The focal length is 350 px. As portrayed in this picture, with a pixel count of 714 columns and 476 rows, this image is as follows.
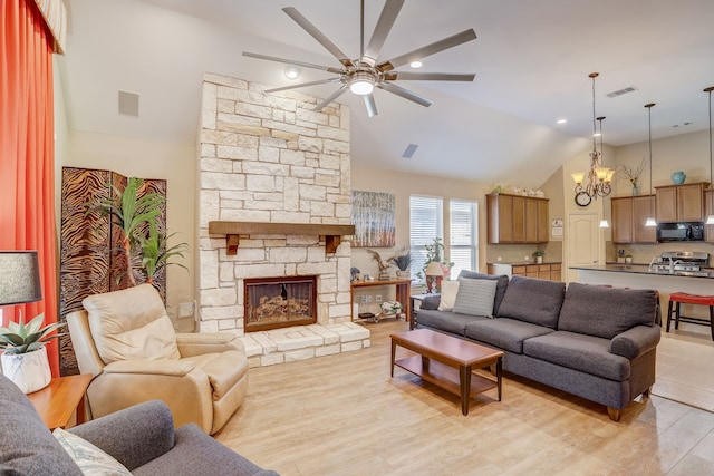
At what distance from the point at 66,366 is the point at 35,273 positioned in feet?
9.05

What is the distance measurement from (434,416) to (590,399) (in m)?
1.26

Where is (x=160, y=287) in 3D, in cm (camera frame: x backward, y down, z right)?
(-430, 60, -241)

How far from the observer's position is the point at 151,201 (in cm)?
412

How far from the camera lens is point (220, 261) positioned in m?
4.12

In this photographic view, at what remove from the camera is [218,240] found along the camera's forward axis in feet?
13.5

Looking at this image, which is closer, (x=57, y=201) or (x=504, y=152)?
(x=57, y=201)

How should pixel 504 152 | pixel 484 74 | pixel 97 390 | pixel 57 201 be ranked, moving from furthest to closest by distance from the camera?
pixel 504 152 → pixel 484 74 → pixel 57 201 → pixel 97 390

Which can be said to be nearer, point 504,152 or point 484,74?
point 484,74

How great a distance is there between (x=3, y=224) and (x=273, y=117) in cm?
296

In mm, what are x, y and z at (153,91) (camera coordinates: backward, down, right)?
(-4016, -1674, -2333)

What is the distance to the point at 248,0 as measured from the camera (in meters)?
3.04

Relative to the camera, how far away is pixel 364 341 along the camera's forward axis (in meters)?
4.50

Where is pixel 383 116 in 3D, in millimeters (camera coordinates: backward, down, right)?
(-5168, -1793, 387)

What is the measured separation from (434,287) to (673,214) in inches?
199

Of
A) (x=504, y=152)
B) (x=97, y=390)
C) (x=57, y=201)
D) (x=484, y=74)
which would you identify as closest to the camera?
(x=97, y=390)

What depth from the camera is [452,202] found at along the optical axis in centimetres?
709

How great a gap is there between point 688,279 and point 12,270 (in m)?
6.99

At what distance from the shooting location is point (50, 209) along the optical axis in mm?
2764

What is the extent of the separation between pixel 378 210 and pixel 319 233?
1825 millimetres

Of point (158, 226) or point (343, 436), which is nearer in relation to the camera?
point (343, 436)

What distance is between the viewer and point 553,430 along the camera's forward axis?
8.48 ft

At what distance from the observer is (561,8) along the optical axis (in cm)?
310
